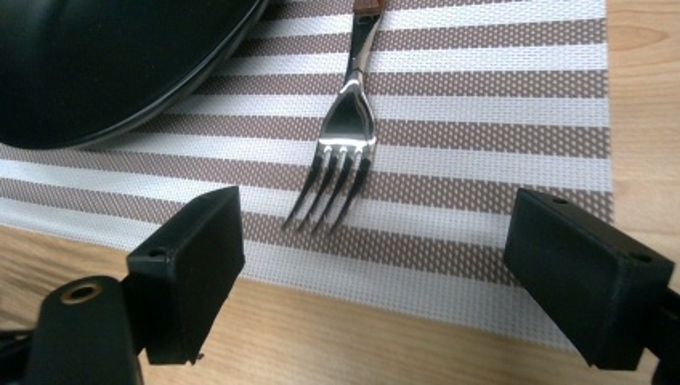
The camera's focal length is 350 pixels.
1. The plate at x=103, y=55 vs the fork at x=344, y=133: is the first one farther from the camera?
yes
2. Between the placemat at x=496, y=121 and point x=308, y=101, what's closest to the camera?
The placemat at x=496, y=121, I think.
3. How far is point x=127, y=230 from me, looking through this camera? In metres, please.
I'd say 0.163 metres.
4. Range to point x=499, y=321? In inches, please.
It's about 4.2 inches away.
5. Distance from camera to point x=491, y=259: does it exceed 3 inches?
yes
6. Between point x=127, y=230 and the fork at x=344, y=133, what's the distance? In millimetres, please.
Looks like 112 millimetres.
